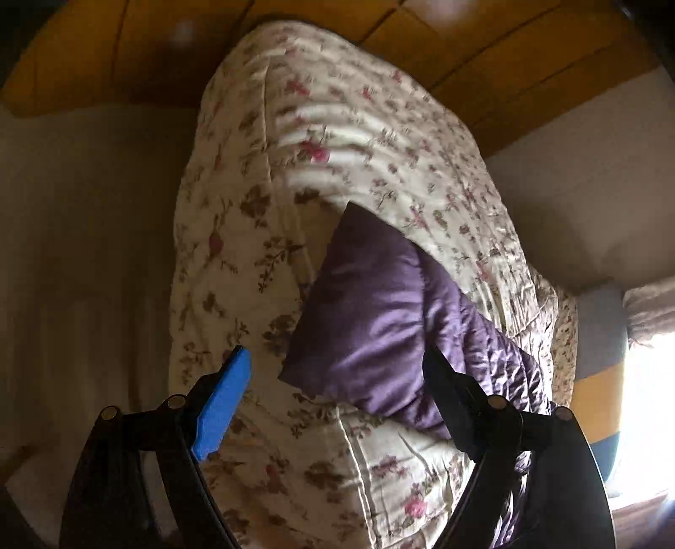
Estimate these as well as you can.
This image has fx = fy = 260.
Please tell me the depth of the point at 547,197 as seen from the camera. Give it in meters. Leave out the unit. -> 1.081
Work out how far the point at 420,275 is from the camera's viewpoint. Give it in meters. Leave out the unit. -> 0.199
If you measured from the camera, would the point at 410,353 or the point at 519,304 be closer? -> point at 410,353
